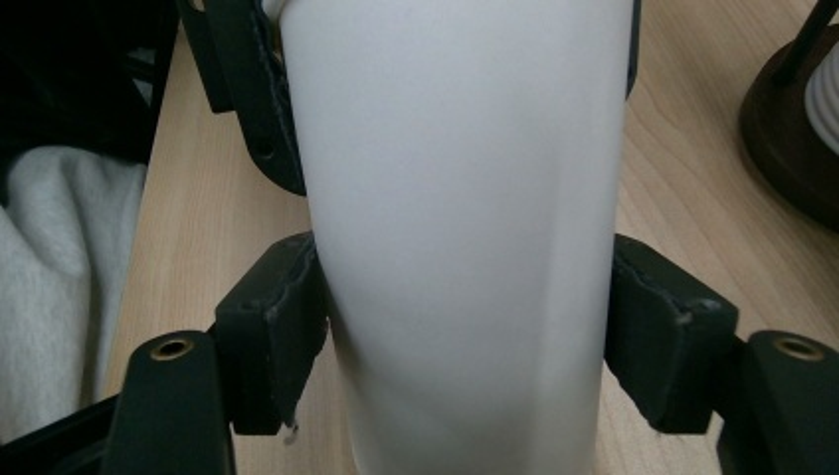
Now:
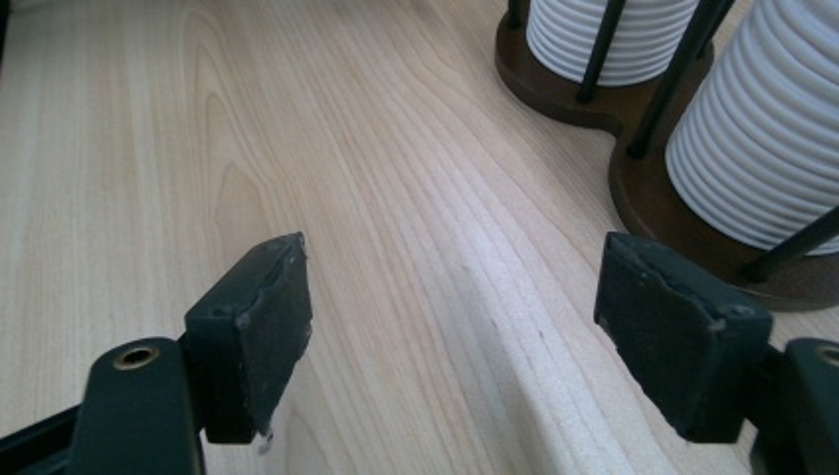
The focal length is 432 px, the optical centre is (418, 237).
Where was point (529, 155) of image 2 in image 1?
[784, 277]
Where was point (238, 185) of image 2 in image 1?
hidden
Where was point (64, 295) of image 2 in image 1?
hidden
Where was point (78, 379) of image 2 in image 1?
hidden
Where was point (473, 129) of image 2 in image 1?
[701, 222]
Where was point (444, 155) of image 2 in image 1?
hidden
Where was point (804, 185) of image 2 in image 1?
out of view
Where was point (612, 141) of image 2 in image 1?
out of view
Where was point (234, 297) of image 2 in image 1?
on the gripper
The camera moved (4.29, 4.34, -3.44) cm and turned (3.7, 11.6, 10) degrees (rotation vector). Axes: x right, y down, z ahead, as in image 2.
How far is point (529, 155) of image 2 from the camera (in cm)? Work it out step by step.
Match in image 1: (784, 277)
Lens distortion: small
Without the rotation = (784, 277) rotated by (-3.7, -11.6, -10) degrees = (659, 249)
Disparity in x = 659 − 529 = 130 px
Pixels from centre = 659 − 418 = 241 px
Depth = (focal length × move right − pixels from centre × move ahead) ÷ disparity = (432 × 4.29 − 241 × (-3.44)) ÷ 130 = (1853.28 − (-829.04)) ÷ 130 = 2682.32 ÷ 130 = 20.6 cm
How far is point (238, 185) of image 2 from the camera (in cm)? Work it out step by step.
Match in image 1: hidden, so can't triangulate
Depth by eye ≈ 21.0 cm
